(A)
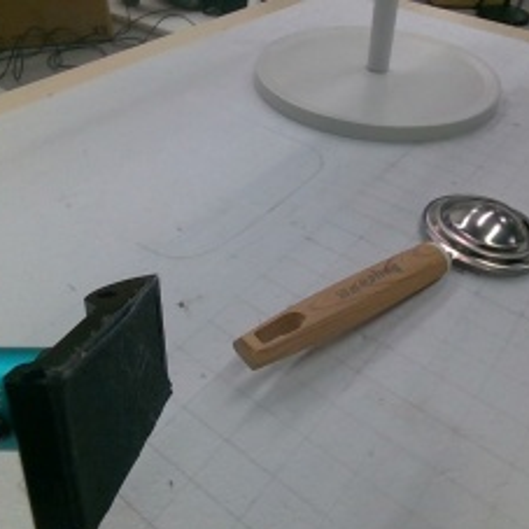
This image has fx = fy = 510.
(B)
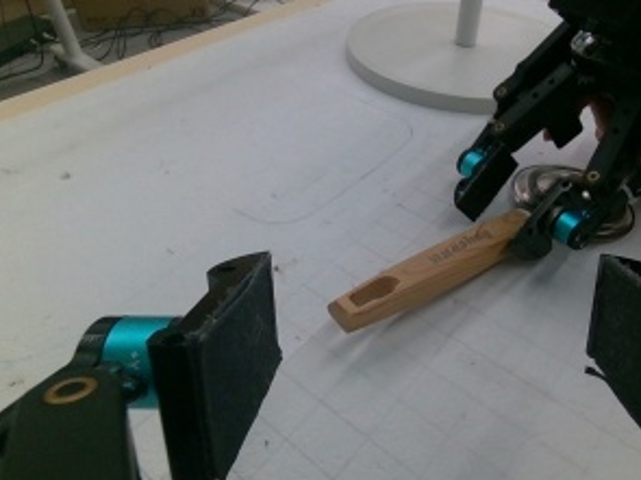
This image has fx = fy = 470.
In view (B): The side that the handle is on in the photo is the right.
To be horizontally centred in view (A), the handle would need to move left.
